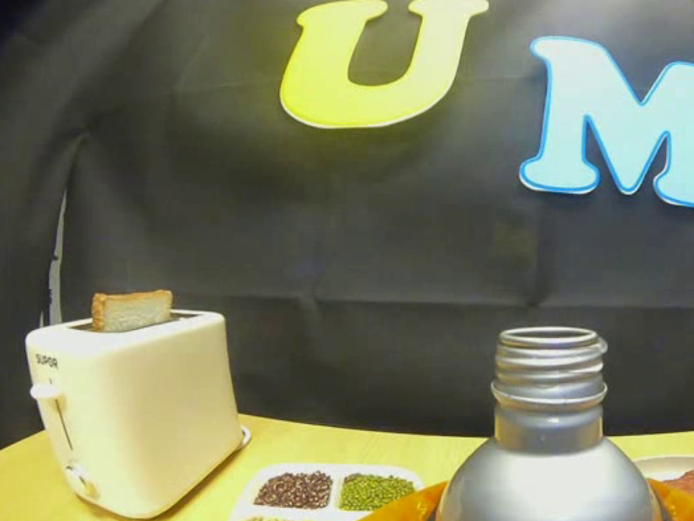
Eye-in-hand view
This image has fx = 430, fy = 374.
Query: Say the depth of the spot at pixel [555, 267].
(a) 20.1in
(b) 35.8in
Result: a
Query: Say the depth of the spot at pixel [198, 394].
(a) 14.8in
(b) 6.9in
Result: a
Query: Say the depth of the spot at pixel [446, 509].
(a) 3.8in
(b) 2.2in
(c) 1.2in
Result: a
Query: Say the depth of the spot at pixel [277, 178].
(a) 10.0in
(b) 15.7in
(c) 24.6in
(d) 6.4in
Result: c
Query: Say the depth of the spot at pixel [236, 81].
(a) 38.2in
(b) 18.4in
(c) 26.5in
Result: c
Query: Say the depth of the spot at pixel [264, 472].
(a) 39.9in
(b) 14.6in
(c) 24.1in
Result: b
